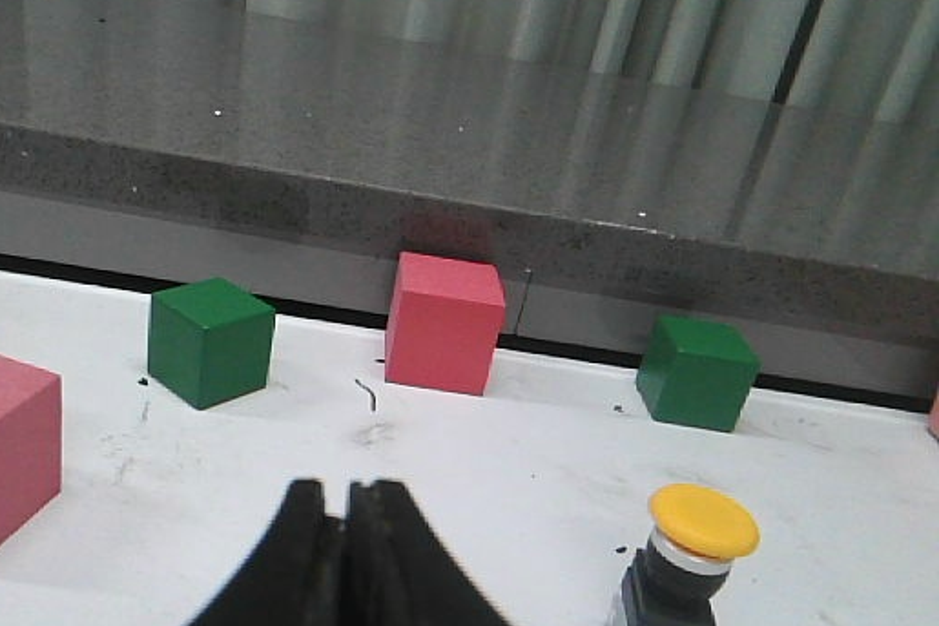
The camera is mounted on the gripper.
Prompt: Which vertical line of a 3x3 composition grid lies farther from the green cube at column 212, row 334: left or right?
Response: right

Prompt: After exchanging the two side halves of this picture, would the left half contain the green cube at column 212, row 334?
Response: no

